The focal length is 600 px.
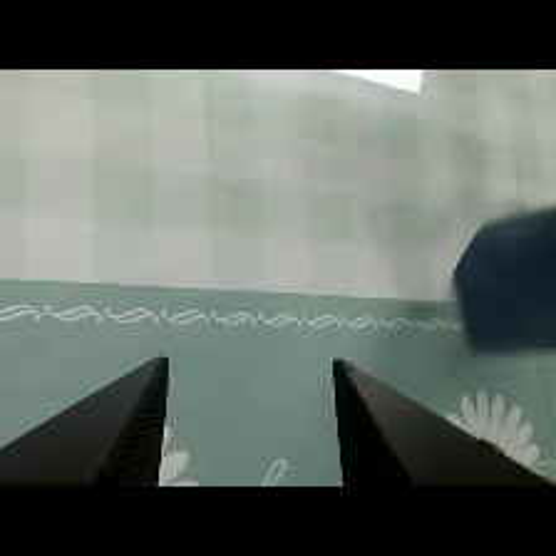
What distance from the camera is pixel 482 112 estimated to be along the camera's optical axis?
547 millimetres

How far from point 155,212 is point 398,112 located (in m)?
0.237

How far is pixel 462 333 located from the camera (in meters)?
0.488

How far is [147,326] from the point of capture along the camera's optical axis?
0.364m

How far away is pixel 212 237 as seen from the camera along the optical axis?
15.56 inches

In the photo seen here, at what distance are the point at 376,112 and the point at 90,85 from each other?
0.230 meters

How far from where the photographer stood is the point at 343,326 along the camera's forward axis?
43.4 cm

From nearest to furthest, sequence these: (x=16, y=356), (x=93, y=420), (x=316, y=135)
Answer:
(x=93, y=420) < (x=16, y=356) < (x=316, y=135)

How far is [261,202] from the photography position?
0.418 m

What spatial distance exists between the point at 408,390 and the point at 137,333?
0.213 m

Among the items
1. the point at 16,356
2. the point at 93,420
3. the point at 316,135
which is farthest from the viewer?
the point at 316,135

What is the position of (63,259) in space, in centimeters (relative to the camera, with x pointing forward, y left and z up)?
(34.7, 11.4, 1.6)

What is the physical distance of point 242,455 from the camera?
37.8 cm

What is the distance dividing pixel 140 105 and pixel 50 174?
0.077m

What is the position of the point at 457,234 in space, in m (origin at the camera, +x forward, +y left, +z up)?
(0.505, -0.168, 0.045)

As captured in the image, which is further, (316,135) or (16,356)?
(316,135)

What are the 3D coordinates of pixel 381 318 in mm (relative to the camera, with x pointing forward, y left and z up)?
(451, -92, -24)

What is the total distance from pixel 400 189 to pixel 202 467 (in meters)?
0.269

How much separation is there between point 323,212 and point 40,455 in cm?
38.2

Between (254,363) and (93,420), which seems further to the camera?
(254,363)

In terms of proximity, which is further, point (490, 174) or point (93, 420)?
point (490, 174)

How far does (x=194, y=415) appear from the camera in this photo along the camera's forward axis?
36.8 centimetres

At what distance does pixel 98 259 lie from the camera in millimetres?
356
